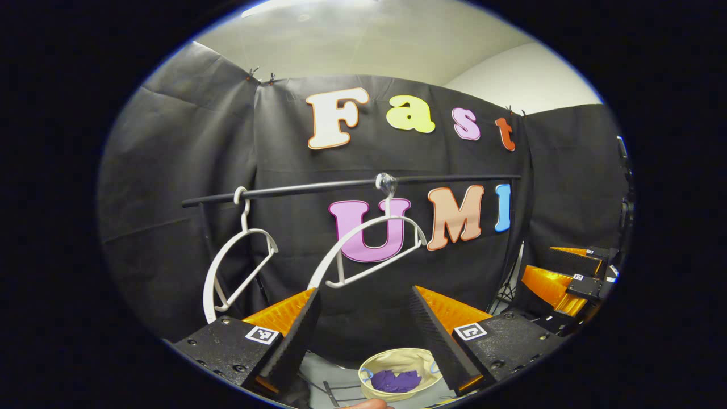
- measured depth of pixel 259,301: 553 mm.
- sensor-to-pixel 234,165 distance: 493 mm.
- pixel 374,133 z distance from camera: 674 mm.
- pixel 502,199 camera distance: 714 mm.
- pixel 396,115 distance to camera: 680 mm.
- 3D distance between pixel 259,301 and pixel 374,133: 904 mm.
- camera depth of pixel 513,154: 748 mm.
